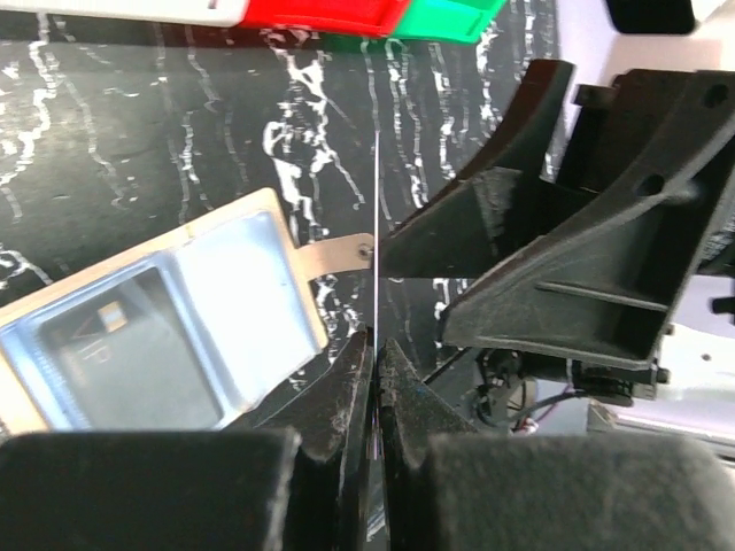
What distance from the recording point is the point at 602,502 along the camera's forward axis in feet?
0.097

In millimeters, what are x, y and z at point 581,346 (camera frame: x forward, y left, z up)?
(178, -78, -26)

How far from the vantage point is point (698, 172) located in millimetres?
155

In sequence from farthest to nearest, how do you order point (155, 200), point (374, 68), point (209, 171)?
point (374, 68)
point (209, 171)
point (155, 200)

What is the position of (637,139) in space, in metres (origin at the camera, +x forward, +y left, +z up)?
(0.182, -0.101, 0.051)

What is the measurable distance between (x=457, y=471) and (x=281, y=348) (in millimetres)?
256

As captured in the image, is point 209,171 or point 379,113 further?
point 379,113

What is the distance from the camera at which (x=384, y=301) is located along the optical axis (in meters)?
0.370

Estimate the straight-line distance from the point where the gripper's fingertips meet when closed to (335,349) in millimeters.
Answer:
186

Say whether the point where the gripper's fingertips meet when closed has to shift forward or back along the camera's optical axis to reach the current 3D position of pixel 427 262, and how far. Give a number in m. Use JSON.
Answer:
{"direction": "forward", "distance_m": 0.059}

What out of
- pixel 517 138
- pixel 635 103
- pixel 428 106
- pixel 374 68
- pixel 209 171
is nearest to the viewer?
pixel 635 103

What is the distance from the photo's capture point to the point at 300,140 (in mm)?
302

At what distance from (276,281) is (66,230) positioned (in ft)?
0.336

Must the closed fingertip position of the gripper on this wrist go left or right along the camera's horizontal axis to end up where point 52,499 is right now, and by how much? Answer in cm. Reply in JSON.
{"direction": "left", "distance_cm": 2.1}

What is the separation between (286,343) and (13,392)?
0.426 feet

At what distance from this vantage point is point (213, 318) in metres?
0.245

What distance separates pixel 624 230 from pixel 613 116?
5.7 centimetres

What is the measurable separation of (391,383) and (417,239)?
0.360 feet

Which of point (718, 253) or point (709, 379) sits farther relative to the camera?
point (709, 379)

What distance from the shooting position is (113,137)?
21.8 centimetres

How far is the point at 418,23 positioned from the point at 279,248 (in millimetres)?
182

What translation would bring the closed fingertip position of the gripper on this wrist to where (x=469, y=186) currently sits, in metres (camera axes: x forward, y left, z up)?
(0.053, -0.040, 0.056)

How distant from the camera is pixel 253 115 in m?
0.276

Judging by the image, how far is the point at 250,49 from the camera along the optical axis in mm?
273

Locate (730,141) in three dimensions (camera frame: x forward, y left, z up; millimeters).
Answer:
(149, -112, 41)

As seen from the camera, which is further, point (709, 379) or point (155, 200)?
point (709, 379)

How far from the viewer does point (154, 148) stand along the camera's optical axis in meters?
0.233
